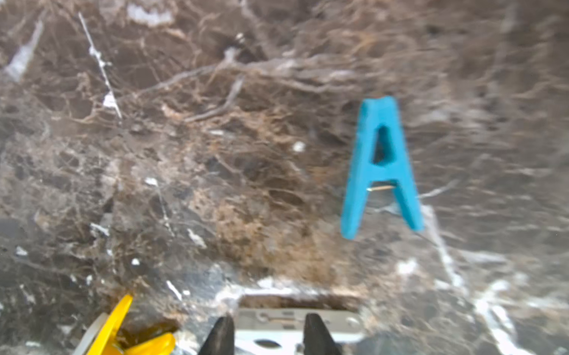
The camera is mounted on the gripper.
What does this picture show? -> It shows a blue clothespin on a brown marbled surface, with part of a gripper and a yellow object at the bottom edge.
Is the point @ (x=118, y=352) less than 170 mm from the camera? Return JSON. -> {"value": true}
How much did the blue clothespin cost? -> The photo can't show what the clothespin cost.
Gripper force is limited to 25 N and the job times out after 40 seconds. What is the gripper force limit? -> 25 N
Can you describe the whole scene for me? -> A blue plastic clothespin lies on a brown marbled surface with white veins. Part of a yellow object shows at the lower left edge, and the dark fingertips and pale body of a gripper are at the bottom. The view is slightly blurry.
